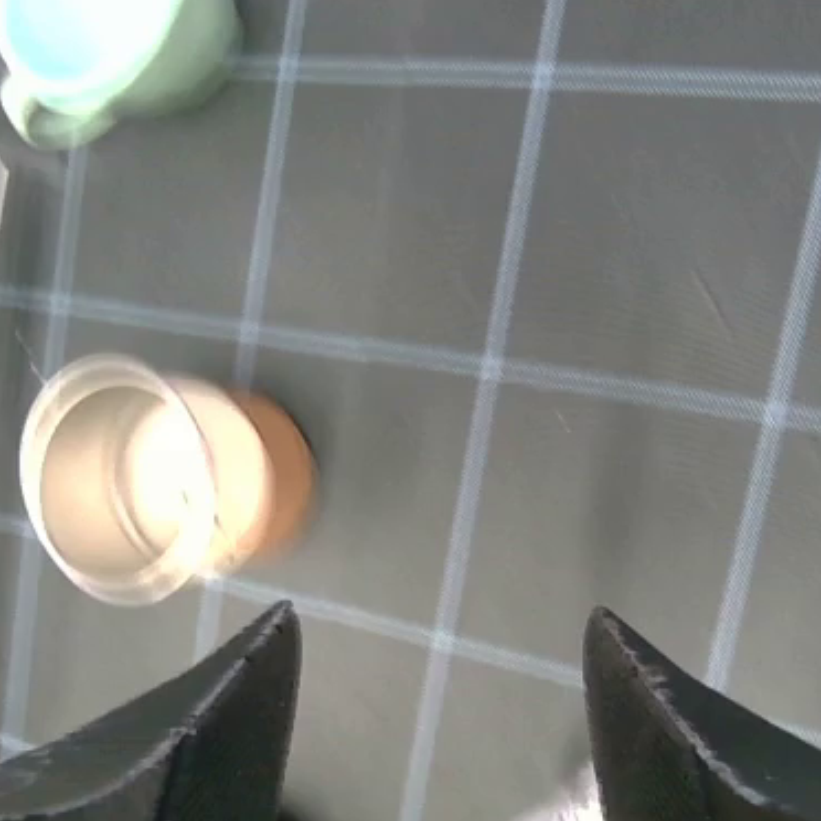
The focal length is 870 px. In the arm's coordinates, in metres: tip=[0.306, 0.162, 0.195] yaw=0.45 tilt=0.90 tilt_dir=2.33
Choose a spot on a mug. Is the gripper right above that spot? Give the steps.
Mug: pixel (91, 58)
Going straight down, the gripper lands at: (625, 556)
Gap right in the image: about -0.205 m
Gap up in the image: about 0.196 m
Image right, in the arm's axes = (cos(yaw), sin(yaw)) = (cos(0.45), sin(0.45)) = (0.900, 0.435)
Image up, in the arm's axes = (-sin(yaw), cos(yaw)) = (-0.435, 0.900)
Move = gap right * image right + gap up * image up = -0.205 * (0.900, 0.435) + 0.196 * (-0.435, 0.900) = (-0.270, 0.087) m
New position = tip + move = (0.306, 0.162) + (-0.270, 0.087) = (0.036, 0.249) m
Distance to move = sqrt((-0.270)^2 + 0.087^2) = 0.284 m
Lined up (within 0.02 m)? 0.284 >= 0.02, so no
